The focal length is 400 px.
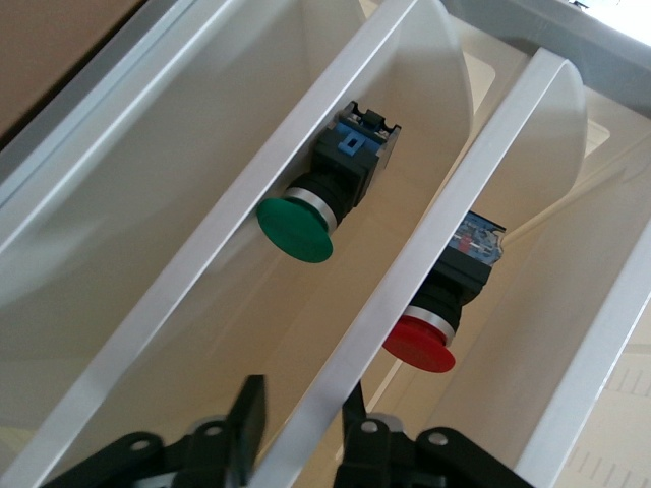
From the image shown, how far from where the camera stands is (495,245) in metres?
0.187

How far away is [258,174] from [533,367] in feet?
0.416

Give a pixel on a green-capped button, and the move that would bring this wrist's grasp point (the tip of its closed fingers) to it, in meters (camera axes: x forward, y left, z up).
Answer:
(297,230), offset (0.006, 0.003, 0.070)

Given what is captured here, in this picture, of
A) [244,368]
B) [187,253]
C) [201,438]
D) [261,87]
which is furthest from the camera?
[244,368]

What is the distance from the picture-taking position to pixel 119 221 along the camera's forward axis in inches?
7.44

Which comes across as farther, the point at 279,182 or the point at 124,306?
the point at 124,306

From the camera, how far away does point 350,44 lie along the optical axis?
163mm

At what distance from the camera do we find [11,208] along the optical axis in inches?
5.72

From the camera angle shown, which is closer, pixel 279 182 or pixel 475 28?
pixel 279 182

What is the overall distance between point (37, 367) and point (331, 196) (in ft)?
0.540

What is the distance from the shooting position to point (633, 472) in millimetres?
174

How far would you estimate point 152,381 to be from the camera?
0.175 meters

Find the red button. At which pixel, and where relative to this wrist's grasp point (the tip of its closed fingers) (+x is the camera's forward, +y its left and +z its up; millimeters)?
[419,345], offset (8, -50, 20)

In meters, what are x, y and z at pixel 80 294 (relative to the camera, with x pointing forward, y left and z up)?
(0.195, 0.124, -0.023)

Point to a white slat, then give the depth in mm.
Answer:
(407, 264), 135 mm

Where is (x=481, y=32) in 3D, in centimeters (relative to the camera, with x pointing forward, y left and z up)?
(17.9, -7.0, 9.9)

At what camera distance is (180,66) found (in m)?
0.166

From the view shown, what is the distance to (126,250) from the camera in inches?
8.04

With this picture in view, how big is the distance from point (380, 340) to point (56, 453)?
109mm

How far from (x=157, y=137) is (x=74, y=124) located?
3.5 cm
